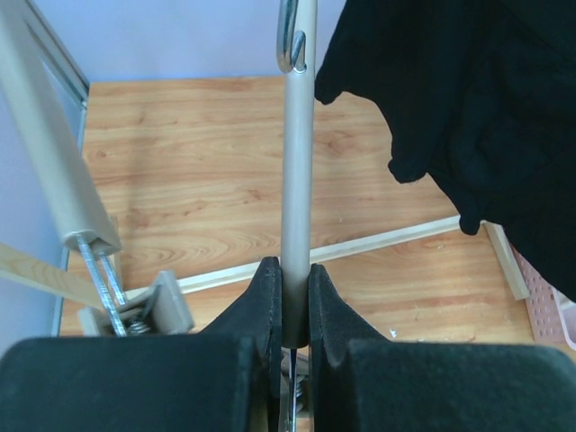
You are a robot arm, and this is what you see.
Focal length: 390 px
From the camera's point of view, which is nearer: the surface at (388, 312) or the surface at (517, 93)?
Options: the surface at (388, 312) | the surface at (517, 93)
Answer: the surface at (517, 93)
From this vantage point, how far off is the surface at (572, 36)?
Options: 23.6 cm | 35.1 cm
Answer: 23.6 cm
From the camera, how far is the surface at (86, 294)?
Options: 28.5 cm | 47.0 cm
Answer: 47.0 cm
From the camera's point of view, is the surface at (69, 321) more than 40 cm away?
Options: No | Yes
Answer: Yes
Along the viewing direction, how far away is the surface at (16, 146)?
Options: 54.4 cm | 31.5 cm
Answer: 54.4 cm
